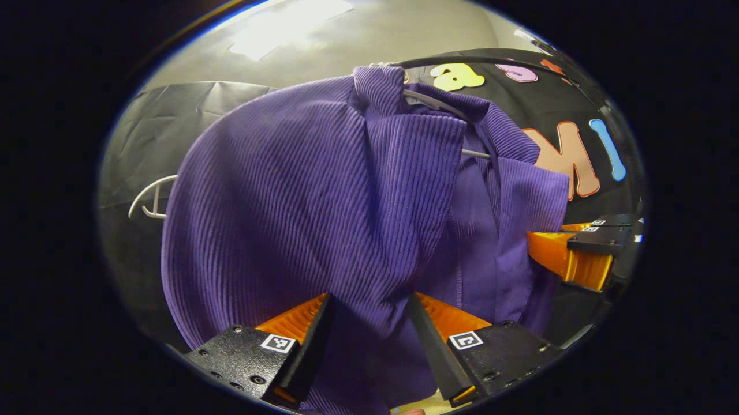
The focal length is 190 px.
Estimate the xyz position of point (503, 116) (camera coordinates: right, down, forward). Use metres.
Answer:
(0.150, -0.120, 0.137)

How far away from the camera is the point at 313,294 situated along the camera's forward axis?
124mm

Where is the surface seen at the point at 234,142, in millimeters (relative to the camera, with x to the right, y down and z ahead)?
(-93, -55, 95)

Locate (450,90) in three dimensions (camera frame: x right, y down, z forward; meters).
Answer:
(0.324, -0.539, 0.523)

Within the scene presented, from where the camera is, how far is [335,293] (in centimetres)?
12.3

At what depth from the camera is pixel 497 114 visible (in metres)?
0.140

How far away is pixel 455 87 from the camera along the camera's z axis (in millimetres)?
510

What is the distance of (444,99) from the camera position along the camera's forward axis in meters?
0.174

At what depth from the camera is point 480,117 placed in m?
0.164

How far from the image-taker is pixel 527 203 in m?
0.120

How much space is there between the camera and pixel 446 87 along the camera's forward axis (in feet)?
1.746

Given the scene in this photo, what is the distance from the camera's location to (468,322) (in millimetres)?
70
